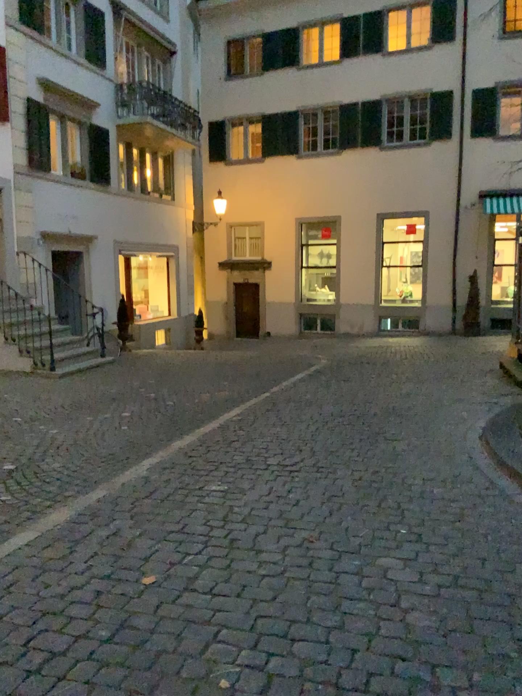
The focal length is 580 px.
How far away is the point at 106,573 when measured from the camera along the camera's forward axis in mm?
2865

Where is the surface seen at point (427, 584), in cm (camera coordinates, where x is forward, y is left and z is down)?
(272, -79, 116)

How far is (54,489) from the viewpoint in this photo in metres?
4.14

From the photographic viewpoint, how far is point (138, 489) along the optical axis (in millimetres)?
4152

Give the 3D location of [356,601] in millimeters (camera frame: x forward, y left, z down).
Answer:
(2586, -433, 1171)

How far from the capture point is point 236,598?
262 cm

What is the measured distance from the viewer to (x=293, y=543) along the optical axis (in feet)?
10.5

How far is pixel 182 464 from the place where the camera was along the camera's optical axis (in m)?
4.75

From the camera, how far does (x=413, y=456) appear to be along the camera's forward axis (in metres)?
4.78

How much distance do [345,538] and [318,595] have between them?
66 centimetres

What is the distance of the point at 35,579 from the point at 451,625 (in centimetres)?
194

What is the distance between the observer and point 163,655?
2230mm

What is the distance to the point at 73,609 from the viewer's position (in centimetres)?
254

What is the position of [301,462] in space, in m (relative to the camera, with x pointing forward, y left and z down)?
(4.75, -0.35, 1.01)

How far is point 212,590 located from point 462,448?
2987 millimetres
